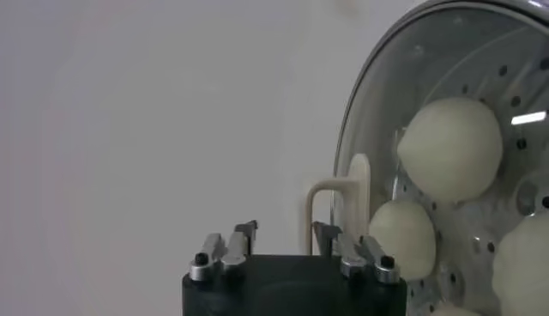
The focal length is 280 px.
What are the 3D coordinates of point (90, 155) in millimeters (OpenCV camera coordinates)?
(-334, -6, 504)

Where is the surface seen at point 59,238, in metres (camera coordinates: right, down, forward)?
(-0.387, 0.141, 0.499)

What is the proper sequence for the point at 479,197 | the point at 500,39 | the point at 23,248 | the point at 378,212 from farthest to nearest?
1. the point at 23,248
2. the point at 378,212
3. the point at 479,197
4. the point at 500,39

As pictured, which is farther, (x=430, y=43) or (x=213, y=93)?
(x=213, y=93)

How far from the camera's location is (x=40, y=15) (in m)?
0.500

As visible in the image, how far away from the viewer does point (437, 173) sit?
195mm

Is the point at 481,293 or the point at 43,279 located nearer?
the point at 481,293

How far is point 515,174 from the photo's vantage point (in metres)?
0.182

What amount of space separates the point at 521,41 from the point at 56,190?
65.0 cm

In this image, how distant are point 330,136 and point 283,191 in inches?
5.24

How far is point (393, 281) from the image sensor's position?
0.146m

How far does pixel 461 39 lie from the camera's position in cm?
20.1

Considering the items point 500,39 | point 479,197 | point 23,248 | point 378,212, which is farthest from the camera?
point 23,248

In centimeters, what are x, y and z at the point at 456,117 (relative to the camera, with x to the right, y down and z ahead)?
(12.4, -2.9, 19.1)

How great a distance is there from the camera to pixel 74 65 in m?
0.503

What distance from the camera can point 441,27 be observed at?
7.91 inches

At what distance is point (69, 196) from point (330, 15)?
1.897 ft

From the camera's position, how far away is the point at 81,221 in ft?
1.648

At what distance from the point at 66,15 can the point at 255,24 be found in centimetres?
33.9

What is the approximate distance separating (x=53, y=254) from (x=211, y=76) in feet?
1.391

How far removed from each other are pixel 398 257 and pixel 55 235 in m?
0.564

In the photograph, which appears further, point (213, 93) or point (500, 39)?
point (213, 93)

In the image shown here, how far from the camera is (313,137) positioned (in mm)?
524
